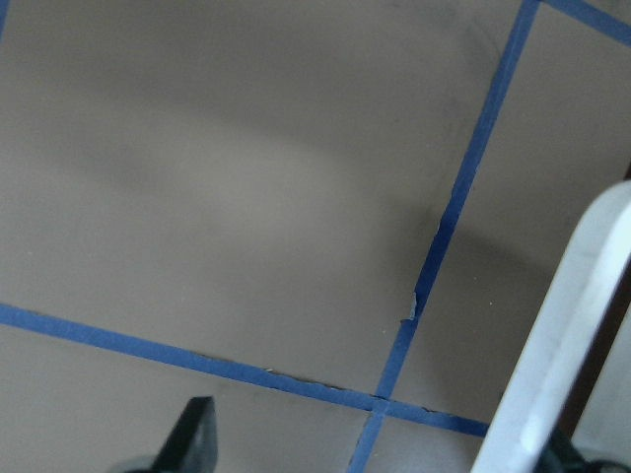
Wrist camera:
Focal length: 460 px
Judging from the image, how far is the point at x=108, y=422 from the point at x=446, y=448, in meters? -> Best guess: 0.199 m.
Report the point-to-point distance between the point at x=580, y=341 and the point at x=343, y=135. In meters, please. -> It's about 0.150 m.
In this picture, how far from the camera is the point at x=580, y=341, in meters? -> 0.127 m, roughly.
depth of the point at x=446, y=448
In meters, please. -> Somewhere near 0.283 m.
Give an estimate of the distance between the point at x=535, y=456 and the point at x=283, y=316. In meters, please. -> Close to 0.153 m.
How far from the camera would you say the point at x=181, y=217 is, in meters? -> 0.231 m.
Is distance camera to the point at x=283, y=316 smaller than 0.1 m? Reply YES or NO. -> NO
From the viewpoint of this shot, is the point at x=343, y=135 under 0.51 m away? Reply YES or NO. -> YES
